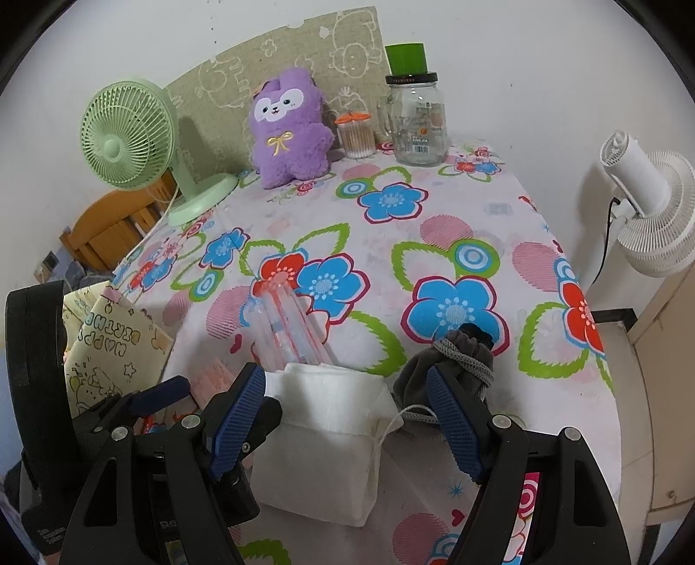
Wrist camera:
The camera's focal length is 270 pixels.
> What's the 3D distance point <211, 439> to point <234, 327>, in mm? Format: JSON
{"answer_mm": 172}
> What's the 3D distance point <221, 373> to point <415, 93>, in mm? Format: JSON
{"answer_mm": 384}
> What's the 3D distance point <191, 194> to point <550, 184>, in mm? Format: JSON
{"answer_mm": 771}
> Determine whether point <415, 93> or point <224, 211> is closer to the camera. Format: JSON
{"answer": "point <415, 93>"}
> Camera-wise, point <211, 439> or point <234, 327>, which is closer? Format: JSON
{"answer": "point <211, 439>"}
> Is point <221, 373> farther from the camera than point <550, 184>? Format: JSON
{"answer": false}
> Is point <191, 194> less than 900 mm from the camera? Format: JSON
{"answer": true}
